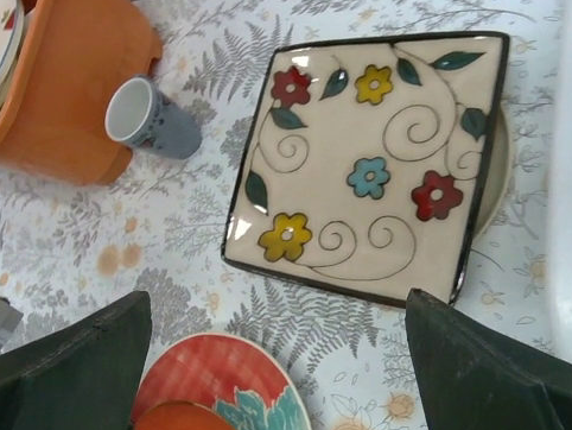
Prompt: Find the real distance, not the image one, between the spot at (258, 170) and the spot at (87, 309). Answer in a sentence.
Response: It's about 12 inches.

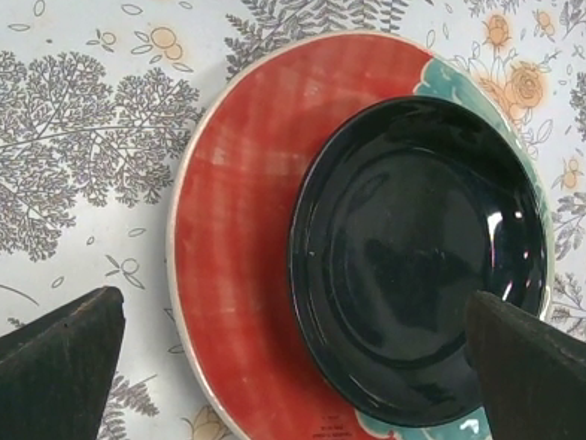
Prompt: Find the real distance, not the image one, between the spot at (330, 69) and the spot at (46, 185). Answer in a sentence.
Response: It's about 5 inches.

